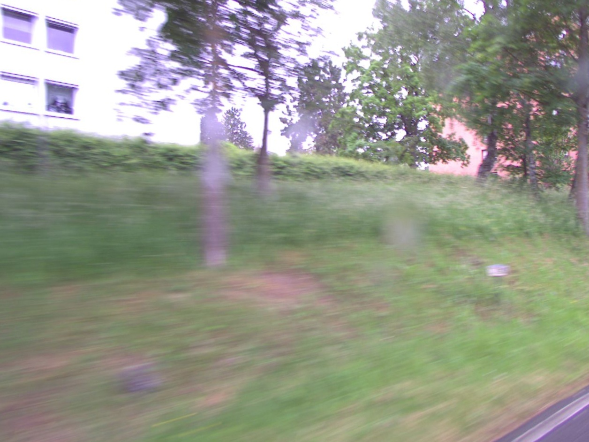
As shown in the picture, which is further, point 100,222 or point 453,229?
point 453,229

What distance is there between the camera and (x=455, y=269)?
7.26m

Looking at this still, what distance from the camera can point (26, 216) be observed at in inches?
207

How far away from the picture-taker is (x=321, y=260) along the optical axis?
21.3ft

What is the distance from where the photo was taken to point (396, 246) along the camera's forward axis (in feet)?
25.3

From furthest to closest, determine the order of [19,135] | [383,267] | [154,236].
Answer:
[19,135] → [383,267] → [154,236]

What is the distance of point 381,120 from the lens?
32.0 m

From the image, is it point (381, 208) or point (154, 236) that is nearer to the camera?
point (154, 236)

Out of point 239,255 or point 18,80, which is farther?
point 18,80

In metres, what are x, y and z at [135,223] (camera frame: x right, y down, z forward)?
(-1.77, 0.02, 5.47)

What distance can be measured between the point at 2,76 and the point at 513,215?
65.4 ft

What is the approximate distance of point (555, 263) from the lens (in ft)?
28.6

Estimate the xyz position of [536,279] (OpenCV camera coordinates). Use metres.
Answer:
(4.16, 0.97, 7.70)

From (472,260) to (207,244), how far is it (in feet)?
15.8

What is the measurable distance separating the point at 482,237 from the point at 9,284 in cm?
760

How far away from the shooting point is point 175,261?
5.22 m

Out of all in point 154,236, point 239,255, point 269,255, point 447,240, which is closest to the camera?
point 154,236

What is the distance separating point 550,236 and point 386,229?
16.4ft

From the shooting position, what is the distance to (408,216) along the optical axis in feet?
28.3

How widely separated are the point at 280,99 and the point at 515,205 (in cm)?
635

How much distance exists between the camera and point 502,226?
376 inches

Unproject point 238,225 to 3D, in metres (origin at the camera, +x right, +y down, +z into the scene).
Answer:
(-0.73, 0.06, 6.27)

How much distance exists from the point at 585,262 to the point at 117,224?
30.1ft
